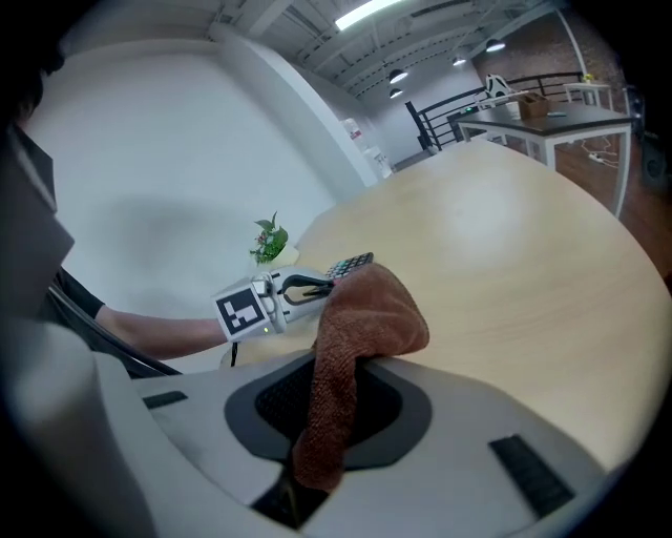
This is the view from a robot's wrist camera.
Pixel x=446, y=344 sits fifteen centimetres from the camera.
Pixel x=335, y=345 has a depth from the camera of nine centimetres.
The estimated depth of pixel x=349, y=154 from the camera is one hundred fifteen centimetres.
